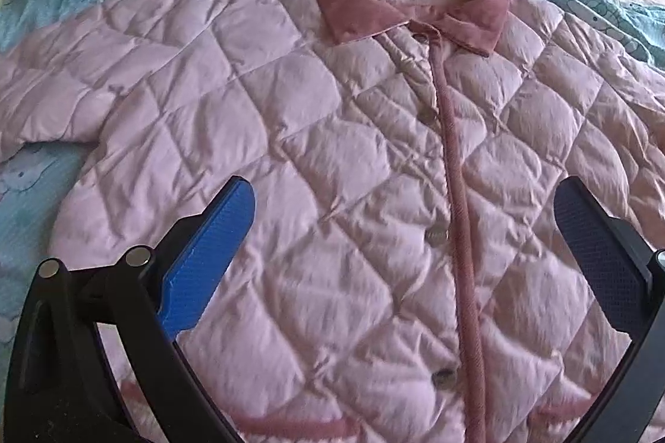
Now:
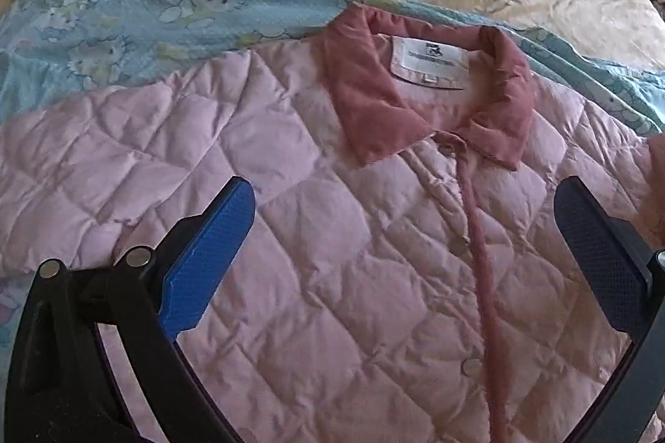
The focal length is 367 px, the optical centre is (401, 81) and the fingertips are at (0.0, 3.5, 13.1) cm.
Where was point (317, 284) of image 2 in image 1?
[284, 139]
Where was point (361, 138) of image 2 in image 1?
[338, 21]
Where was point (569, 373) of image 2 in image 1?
[548, 259]
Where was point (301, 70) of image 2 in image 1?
out of view
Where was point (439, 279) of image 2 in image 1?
[405, 143]
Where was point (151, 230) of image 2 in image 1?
[140, 93]
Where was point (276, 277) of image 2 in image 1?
[246, 132]
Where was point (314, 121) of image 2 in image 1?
[297, 10]
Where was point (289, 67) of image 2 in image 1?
out of view
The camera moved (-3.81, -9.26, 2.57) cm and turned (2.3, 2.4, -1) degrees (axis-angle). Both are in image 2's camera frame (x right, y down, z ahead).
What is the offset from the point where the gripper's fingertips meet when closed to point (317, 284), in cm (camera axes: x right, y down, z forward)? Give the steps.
Match in image 1: (284, 139)
Lens distortion: too large to triangulate
Depth by eye ≈ 22.6 cm
Right of the camera ≈ -6.0 cm
Down from the camera ≈ 14.4 cm
From the fingertips = (right, down, depth) − fingertips = (-6.0, 14.4, 22.6) − (0.0, 3.5, 13.1) = (-6.0, 10.9, 9.5) cm
Between the fingers? no
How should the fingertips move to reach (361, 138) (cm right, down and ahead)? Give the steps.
Match in image 1: (338, 21)
Lens distortion: small
With the camera's turn undone = (338, 21) rotated by (-2.3, -2.4, 1) degrees = (323, 34)
Disparity in y = 34 − 138 = -104 px
Pixels from centre = 34 − 81 = -47 px
Depth = (focal length × move down − pixels from centre × move ahead) / disparity = (367 × (-9.26) − (-47) × 2.57) / (-104) = (-3398.42 − (-120.79)) / (-104) = -3277.63 / (-104) = 31.5 cm
Right of the camera = (x − centre x) × depth / focal length = (361 − 401) × 31.5 / 367 = -3.4 cm
Down from the camera = (y − centre y) × depth / focal length = (138 − 81) × 31.5 / 367 = 4.9 cm
From the fingertips = (right, down, depth) − fingertips = (-3.4, 4.9, 31.5) − (0.0, 3.5, 13.1) = (-3.4, 1.4, 18.4) cm
Between the fingers? no
